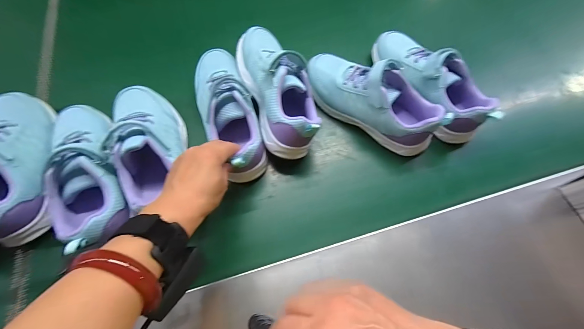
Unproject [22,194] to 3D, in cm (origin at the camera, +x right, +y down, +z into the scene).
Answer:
(-36.0, 4.0, 33.8)

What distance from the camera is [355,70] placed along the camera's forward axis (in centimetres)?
41.3

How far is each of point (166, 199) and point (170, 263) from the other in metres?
0.060

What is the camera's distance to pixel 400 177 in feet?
1.365

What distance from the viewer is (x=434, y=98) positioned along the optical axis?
0.406 meters

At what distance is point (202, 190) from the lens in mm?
268

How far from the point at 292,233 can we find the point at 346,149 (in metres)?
0.164

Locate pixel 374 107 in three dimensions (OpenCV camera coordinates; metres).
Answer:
(0.126, -0.086, 0.383)

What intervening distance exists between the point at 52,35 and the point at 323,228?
65.2cm

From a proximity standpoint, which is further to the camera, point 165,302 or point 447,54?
point 447,54

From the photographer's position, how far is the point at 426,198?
15.72 inches

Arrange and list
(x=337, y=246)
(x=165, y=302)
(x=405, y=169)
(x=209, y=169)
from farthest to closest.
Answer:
(x=405, y=169) → (x=337, y=246) → (x=209, y=169) → (x=165, y=302)

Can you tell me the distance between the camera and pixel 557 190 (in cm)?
37.5

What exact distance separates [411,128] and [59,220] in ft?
1.583

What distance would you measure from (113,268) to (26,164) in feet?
0.946

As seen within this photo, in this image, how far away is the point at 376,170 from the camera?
419mm

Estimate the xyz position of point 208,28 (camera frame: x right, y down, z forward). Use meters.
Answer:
(-0.305, -0.498, 0.925)

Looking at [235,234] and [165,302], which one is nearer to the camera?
[165,302]

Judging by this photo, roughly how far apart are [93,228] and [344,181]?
34.1 centimetres

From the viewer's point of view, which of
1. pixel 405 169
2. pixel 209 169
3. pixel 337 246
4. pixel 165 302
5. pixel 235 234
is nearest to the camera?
pixel 165 302

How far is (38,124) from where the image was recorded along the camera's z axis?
0.384 meters

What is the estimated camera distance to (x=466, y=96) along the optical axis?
16.42 inches

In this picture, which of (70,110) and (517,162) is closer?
(70,110)
